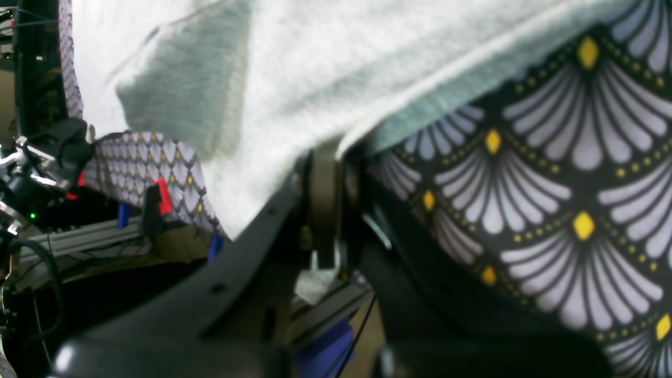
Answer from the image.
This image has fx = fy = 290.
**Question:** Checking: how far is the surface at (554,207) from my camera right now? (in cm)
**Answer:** 7.7

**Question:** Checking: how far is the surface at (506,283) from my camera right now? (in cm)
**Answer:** 8.7

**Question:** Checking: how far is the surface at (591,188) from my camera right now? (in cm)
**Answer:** 7.1

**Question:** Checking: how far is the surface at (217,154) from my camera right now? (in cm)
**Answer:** 19.0

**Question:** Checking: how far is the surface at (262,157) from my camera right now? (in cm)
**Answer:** 15.6

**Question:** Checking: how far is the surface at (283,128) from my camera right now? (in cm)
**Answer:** 14.3

